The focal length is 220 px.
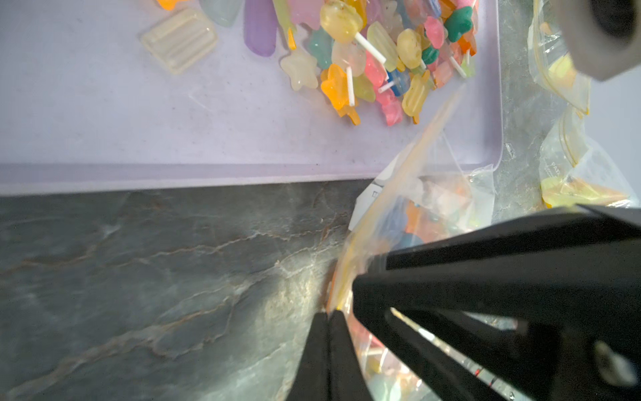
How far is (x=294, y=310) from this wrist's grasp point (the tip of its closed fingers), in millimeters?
32

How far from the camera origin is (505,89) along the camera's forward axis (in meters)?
0.287

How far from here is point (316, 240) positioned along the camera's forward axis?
0.427 feet

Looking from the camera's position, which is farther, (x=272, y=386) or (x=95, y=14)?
(x=272, y=386)

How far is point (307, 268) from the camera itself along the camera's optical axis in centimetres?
12.7

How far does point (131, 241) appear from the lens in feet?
0.281

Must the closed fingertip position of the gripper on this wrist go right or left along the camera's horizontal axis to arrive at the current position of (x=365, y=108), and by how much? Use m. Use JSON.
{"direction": "right", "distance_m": 0.028}

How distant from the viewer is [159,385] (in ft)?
0.295

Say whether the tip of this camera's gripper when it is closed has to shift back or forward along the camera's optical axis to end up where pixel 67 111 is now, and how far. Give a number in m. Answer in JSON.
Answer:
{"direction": "back", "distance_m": 0.021}

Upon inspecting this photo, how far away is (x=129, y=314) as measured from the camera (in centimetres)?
8.5

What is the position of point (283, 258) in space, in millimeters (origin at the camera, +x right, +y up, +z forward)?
(-20, -30, 119)

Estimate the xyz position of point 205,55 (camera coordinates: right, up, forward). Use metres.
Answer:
(-0.050, 0.057, 0.097)

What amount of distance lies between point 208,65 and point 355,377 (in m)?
0.121

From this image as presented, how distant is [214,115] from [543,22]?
1.557 ft

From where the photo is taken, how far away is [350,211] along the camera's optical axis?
0.474 feet

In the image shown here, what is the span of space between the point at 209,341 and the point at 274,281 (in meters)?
0.036

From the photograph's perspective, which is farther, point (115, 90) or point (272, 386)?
point (272, 386)

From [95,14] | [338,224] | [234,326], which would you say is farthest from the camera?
[338,224]

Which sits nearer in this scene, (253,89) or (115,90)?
(115,90)

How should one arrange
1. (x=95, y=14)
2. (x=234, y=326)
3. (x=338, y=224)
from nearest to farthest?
(x=95, y=14) → (x=234, y=326) → (x=338, y=224)

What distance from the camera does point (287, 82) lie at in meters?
0.118

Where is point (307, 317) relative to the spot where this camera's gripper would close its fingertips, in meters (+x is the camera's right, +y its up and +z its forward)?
(-0.008, -0.013, 0.032)

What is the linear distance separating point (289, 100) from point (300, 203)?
0.051 metres

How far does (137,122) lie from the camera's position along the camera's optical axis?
0.277 ft

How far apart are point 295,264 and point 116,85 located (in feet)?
0.337

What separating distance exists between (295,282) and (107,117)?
0.338 ft

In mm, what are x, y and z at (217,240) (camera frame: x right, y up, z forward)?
(-47, -18, 102)
